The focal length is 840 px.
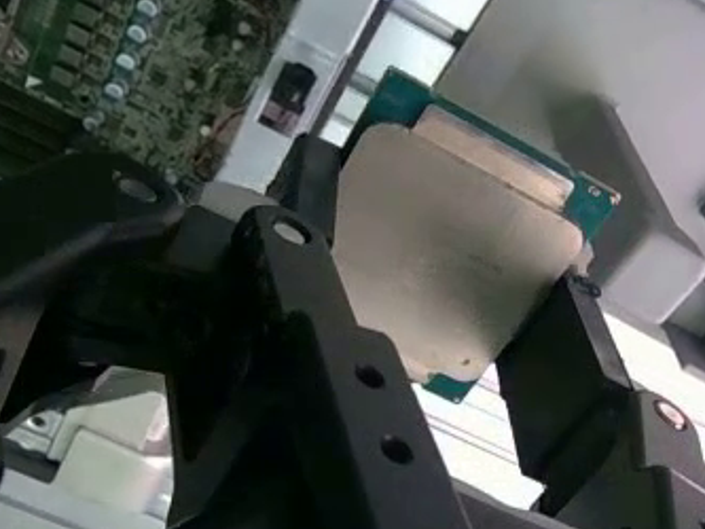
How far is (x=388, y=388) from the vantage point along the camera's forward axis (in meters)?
0.085

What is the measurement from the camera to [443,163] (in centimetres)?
13.4

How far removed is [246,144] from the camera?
0.750 ft

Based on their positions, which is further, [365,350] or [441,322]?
[441,322]

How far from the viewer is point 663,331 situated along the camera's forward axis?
44.1cm

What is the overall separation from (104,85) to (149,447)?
17.3 cm

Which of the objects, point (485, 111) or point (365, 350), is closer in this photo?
point (365, 350)

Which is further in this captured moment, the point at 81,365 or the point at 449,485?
the point at 81,365

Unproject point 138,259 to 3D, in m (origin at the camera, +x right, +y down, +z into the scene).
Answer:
(-0.026, -0.001, 0.102)

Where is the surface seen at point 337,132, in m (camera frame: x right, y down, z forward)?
(-0.007, -0.063, 0.404)

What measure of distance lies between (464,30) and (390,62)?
0.036 metres

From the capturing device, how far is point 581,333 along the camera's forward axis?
0.438 ft

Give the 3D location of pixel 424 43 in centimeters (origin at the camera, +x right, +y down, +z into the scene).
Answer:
(3.3, -10.0, 38.0)

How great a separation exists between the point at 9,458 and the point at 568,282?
0.741 ft

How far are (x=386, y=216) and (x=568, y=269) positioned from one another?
0.109ft

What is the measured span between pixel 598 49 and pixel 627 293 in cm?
14.7

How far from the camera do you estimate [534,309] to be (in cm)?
14.6

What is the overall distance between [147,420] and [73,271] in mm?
203

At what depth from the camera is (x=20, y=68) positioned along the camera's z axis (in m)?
0.380

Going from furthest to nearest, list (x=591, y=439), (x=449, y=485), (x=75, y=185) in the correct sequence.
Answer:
1. (x=591, y=439)
2. (x=75, y=185)
3. (x=449, y=485)

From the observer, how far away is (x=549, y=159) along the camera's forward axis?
138 mm

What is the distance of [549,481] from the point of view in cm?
12.6

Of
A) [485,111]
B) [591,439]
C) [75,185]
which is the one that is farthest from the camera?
[485,111]
